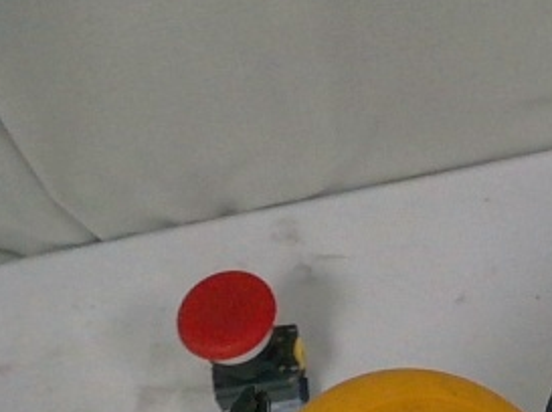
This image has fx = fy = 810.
the spot at (484,253) depth from viewpoint: 375 mm
sensor-to-spot at (280,217) distance: 417 mm
the spot at (168,118) distance from viewpoint: 346 mm
the spot at (316,336) z distance from camera: 368 mm
distance camera to the spot at (47,63): 310 mm
